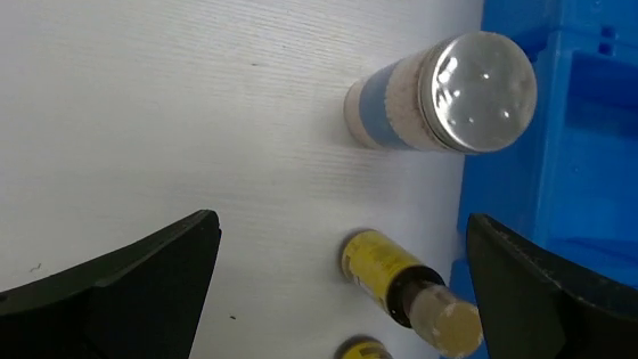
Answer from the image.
Question: How far in front of the tool tip does the blue label at (373, 113) sit along the gripper's pointing direction, ignoring sideways offset?
[A] 21.5 cm
[B] 12.3 cm
Answer: B

Question: By how much, and which way, is the blue label at (373, 113) off to the side of the gripper?
Answer: 1.5 cm to the right

